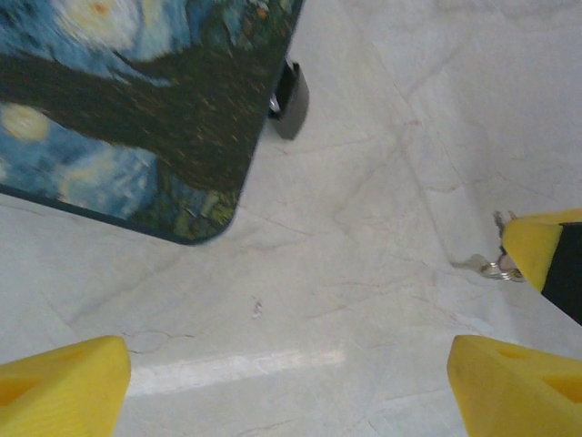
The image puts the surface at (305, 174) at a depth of 21 centimeters.
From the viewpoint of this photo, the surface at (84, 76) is 11 centimeters away.
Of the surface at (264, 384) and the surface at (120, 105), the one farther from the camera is the surface at (264, 384).
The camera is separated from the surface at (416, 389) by 25 centimeters.
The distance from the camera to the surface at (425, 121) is 24 centimeters.
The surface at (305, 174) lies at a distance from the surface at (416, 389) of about 17 centimeters.
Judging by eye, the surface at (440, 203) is 25 centimeters from the camera.
